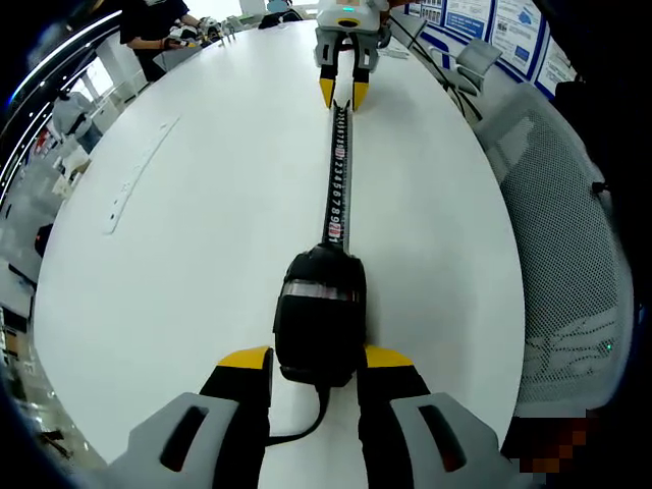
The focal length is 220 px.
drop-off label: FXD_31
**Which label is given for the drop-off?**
FXD_31

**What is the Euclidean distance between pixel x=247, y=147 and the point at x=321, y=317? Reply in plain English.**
Measured point to point, pixel x=247, y=147 and the point at x=321, y=317 are 0.262 metres apart.

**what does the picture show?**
A wrist-view shot of a gripper holding a black tape measure on a white table while another gripper at the far side holds the end of the extended tape.

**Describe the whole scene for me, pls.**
A white table with rounded edges fills most of the view, with a black tape measure pulled out between a near and a far gripper, both with yellow on their fingers. A white ruler-like strip lies on the left of the table. Around it are grey mesh chairs, posters on the right and people in the background on the left.

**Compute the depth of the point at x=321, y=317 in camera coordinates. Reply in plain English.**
The point at x=321, y=317 is at a depth of 0.089 metres.

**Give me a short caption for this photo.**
Two grippers stretch out a black tape measure on a white table.

